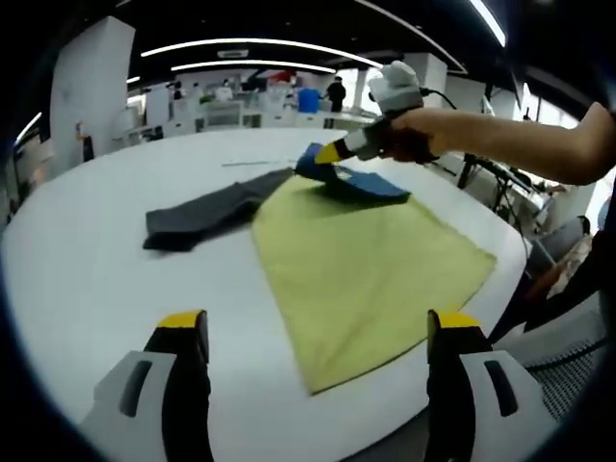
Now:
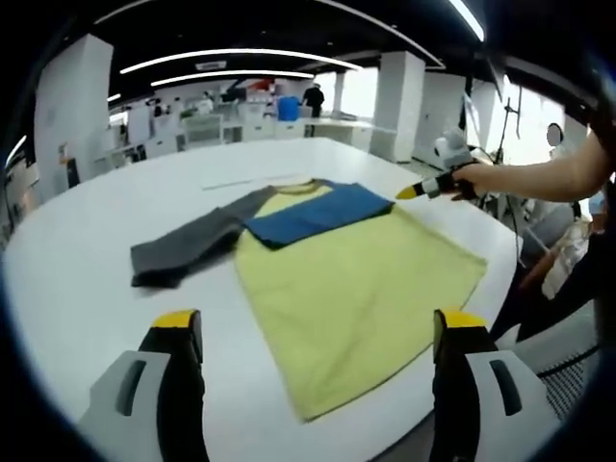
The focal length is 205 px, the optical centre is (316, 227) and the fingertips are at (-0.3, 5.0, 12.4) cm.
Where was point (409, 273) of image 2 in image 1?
[420, 260]
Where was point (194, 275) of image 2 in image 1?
[210, 240]
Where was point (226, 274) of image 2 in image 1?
[242, 242]
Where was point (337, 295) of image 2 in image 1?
[350, 271]
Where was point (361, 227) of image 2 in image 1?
[376, 213]
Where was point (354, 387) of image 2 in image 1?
[362, 363]
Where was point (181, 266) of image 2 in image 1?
[197, 230]
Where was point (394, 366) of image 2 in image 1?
[401, 346]
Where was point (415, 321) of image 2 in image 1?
[423, 306]
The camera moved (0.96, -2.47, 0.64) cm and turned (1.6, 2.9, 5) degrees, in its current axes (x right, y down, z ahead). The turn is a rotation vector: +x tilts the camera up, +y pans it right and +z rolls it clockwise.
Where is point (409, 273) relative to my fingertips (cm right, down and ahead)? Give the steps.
Same point in image 1: (420, 260)
Lens distortion: too large to triangulate
Estimated depth ≈ 26.6 cm
Right of the camera ≈ 13.3 cm
Down from the camera ≈ 6.7 cm
From the fingertips = (right, down, depth) − fingertips = (13.3, 6.7, 26.6) − (-0.3, 5.0, 12.4) = (13.6, 1.7, 14.2) cm
If I closed now, would that point be between the fingertips? no
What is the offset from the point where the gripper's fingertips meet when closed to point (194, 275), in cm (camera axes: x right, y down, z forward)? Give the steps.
Same point in image 1: (210, 240)
Lens distortion: too large to triangulate
Estimated depth ≈ 23.3 cm
Right of the camera ≈ -16.3 cm
Down from the camera ≈ 6.5 cm
From the fingertips = (right, down, depth) − fingertips = (-16.3, 6.5, 23.3) − (-0.3, 5.0, 12.4) = (-16.0, 1.5, 10.9) cm
If I closed now, would that point be between the fingertips? no
